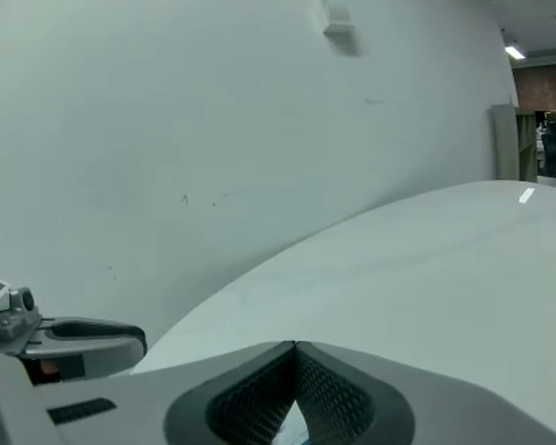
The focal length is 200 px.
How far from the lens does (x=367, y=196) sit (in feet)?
1.939

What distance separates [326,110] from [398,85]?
31.5cm

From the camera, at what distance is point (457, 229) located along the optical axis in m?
0.340

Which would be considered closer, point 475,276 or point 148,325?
point 475,276

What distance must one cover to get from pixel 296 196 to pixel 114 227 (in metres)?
0.447

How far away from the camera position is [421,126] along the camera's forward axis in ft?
2.009

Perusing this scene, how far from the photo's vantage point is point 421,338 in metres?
0.180

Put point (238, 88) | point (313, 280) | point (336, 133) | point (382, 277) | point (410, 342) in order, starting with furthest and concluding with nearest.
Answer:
point (336, 133) → point (238, 88) → point (313, 280) → point (382, 277) → point (410, 342)

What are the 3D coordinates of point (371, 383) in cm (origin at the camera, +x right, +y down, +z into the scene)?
(3.2, 5.6, 5.4)

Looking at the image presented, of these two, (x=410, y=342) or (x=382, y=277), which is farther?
(x=382, y=277)

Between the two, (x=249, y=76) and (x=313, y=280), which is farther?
(x=249, y=76)

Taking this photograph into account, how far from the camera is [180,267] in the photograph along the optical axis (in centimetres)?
46.8

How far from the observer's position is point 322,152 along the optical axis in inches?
20.69

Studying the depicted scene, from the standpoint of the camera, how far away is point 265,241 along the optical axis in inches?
20.56

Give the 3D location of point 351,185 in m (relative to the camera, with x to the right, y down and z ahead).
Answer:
(0.210, -0.108, 0.569)

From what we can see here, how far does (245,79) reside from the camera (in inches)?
17.28

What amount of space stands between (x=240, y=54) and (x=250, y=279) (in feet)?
1.742

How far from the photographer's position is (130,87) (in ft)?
1.214

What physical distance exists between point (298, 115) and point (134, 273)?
0.556m

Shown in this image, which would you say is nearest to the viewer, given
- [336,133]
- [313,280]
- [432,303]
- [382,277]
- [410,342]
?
[410,342]

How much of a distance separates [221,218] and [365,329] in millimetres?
383

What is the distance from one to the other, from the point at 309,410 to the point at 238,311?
297mm

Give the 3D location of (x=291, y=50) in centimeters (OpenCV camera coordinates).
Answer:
(2.6, -44.6, 45.1)
